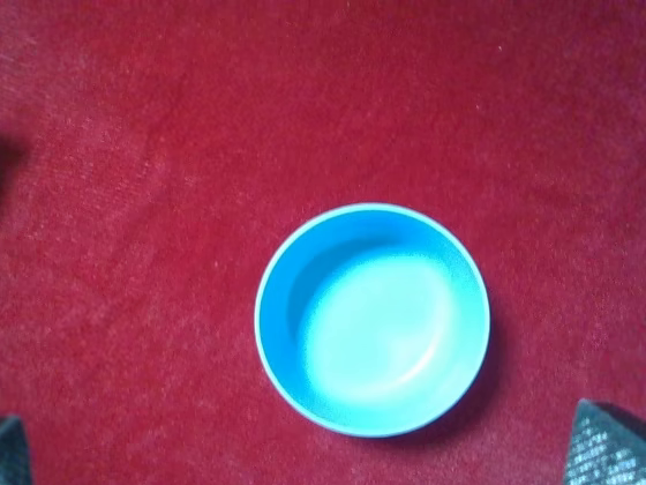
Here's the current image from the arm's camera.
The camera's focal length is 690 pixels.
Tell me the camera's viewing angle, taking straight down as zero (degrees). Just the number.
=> 4
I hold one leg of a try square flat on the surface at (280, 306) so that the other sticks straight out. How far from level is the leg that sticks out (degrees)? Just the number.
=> 20
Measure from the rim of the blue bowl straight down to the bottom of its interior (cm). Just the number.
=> 5
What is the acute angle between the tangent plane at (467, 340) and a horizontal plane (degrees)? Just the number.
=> 84
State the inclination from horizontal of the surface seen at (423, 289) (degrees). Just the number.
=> 7
